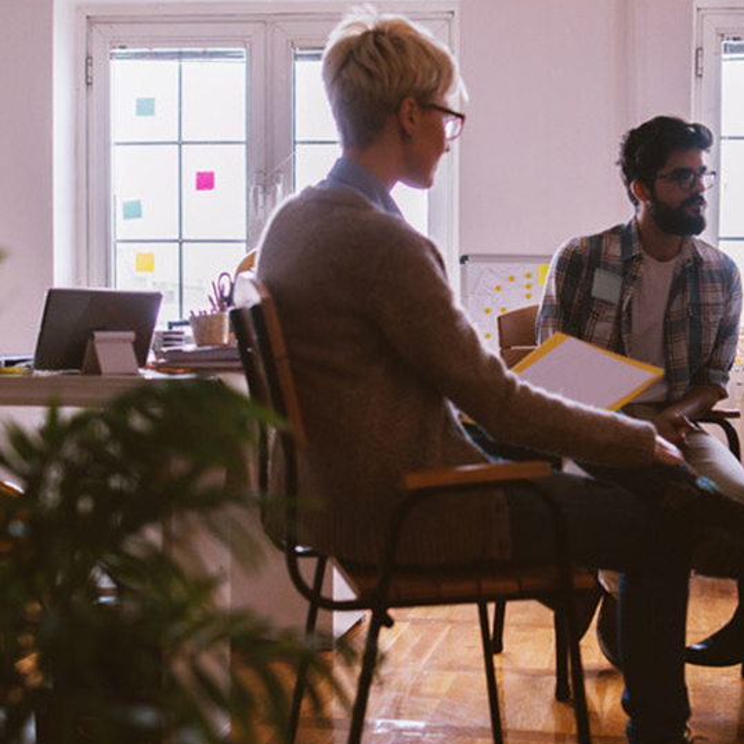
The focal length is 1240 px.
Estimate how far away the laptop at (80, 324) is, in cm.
236.9
